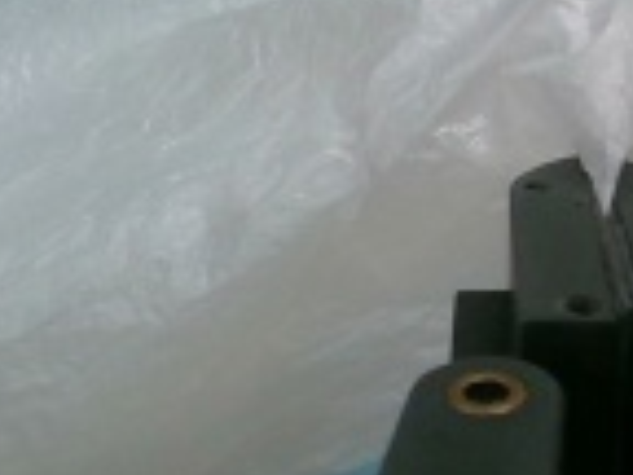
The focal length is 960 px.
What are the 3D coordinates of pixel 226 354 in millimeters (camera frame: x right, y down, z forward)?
(-12, 16, 137)

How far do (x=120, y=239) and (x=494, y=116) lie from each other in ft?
0.20

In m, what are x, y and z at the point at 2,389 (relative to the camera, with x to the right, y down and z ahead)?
(-0.042, 0.021, 0.145)

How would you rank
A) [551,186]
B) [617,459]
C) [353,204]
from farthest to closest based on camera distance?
[353,204]
[551,186]
[617,459]

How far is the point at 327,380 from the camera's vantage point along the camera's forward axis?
0.13 m

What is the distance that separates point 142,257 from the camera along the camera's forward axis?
0.15 meters

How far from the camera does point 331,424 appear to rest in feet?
0.44

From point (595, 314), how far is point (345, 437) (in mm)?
63

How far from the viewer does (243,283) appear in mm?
138

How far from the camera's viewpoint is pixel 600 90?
0.382 ft

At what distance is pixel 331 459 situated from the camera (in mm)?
134

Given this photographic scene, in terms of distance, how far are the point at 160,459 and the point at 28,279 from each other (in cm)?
3.5

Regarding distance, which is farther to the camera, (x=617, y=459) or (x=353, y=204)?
(x=353, y=204)

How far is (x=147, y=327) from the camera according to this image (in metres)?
0.14

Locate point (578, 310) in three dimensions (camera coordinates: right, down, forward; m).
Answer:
(0.022, 0.006, 0.079)

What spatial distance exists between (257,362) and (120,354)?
0.062 feet

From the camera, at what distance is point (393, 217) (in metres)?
0.13

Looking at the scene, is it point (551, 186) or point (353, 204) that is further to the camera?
point (353, 204)

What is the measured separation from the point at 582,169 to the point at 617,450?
0.146 ft

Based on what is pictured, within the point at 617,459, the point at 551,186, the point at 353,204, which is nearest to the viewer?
the point at 617,459

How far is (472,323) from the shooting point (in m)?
0.09
